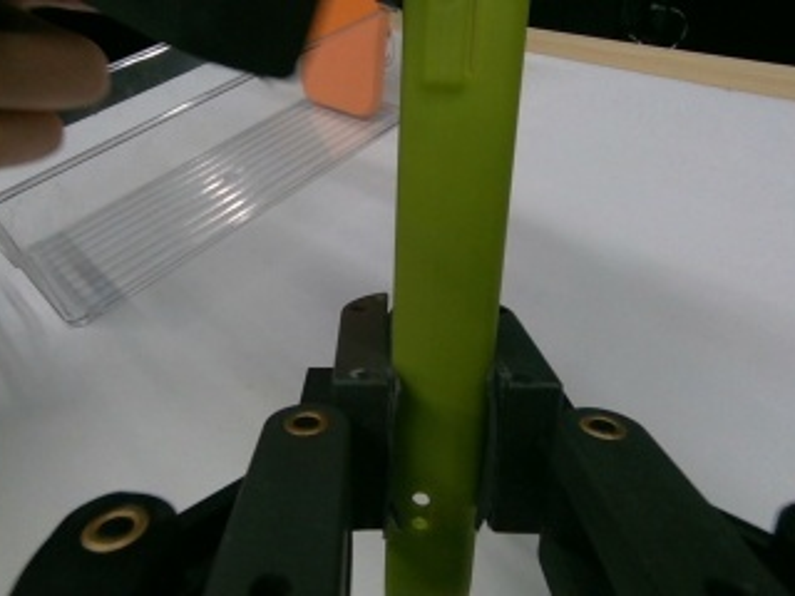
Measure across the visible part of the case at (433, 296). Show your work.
Physical size ≈ 1.4 cm
Endpoints: (395, 295), (497, 299)
Apparent size = √((497 - 395)² + (299 - 295)²) = 102 px
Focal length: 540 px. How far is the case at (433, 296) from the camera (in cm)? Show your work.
Distance from the camera = focal length · physical size / apparent size = 540 · 1.4 / 102 = 7.4 cm
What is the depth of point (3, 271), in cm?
31.0
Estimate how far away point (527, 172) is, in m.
0.292
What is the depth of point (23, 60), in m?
0.137
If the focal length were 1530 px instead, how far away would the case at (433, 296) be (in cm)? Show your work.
Distance from the camera = focal length · physical size / apparent size = 1530 · 1.4 / 102 = 21.0 cm
